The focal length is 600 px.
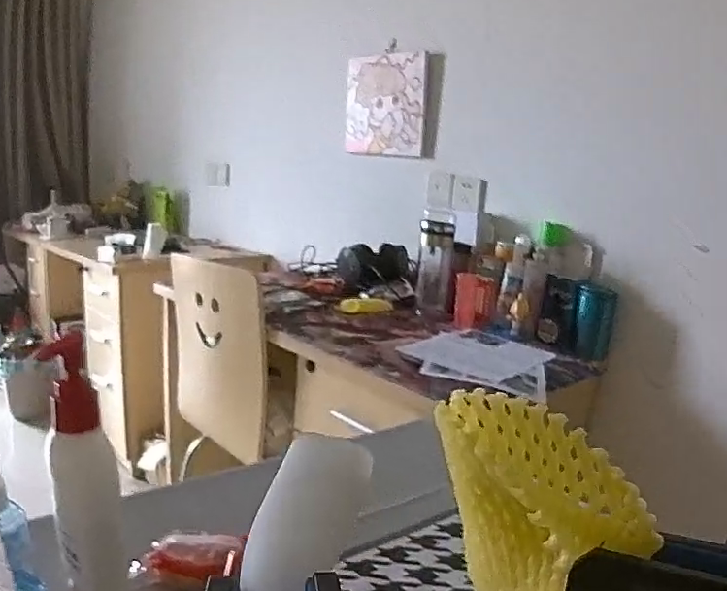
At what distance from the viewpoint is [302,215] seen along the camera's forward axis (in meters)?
1.960

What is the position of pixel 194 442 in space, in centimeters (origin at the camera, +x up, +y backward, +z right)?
(-37.0, -145.0, -43.1)

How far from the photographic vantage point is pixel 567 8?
1223 millimetres

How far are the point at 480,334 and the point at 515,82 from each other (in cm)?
62.4

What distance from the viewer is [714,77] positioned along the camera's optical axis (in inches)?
39.70

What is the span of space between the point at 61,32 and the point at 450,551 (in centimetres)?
384.2

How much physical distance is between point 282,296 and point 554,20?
0.926 metres

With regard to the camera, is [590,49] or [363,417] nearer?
[363,417]

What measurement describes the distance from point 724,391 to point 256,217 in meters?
1.632

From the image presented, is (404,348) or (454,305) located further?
(454,305)

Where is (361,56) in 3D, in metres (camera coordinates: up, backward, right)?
(0.723, -1.700, 0.017)

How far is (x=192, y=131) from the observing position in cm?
245.1

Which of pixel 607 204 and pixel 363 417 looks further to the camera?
pixel 607 204

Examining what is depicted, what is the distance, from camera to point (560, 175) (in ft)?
4.250

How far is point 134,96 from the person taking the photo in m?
2.874

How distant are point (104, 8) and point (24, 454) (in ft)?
8.835

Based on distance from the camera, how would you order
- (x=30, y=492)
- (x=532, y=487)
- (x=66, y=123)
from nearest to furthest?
(x=532, y=487), (x=30, y=492), (x=66, y=123)

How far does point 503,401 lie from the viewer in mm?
164

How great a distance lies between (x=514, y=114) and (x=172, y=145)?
174.8 centimetres

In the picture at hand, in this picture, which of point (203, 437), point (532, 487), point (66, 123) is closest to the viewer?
point (532, 487)

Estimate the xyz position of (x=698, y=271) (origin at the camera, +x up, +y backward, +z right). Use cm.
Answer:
(8.6, -108.0, 67.8)

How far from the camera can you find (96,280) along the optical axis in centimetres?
189.7

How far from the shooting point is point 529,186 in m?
1.358
